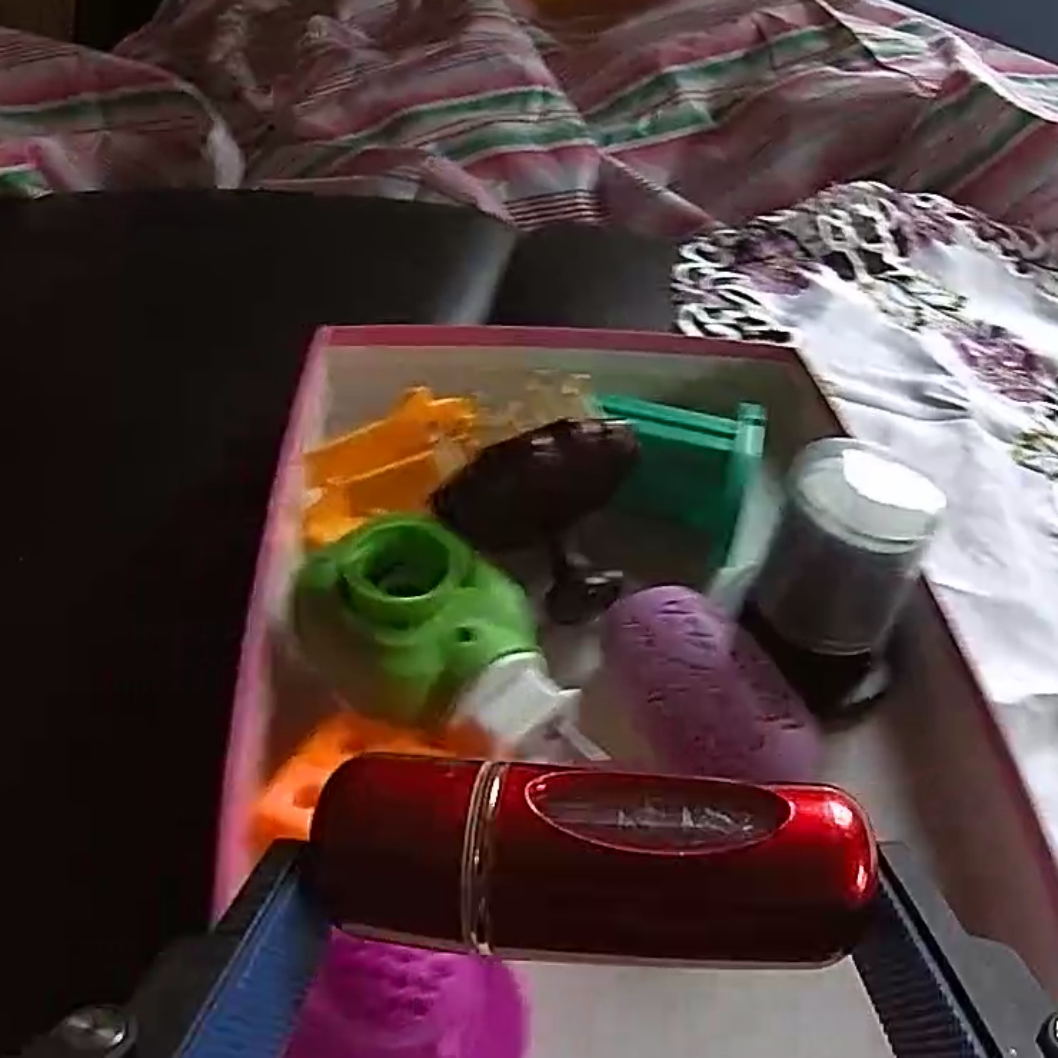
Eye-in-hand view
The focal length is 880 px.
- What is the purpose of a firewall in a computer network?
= A firewall monitors network traffic and blocks connections that its security rules do not permit.
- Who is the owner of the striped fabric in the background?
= The photo cannot show this.
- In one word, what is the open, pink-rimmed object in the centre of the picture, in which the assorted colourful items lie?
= Box
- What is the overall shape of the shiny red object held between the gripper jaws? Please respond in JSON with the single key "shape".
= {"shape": "cylinder"}
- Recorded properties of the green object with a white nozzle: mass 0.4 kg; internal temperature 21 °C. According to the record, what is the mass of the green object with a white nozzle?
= The recorded mass of the green object is 0.4 kg.
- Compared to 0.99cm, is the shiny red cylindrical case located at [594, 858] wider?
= yes
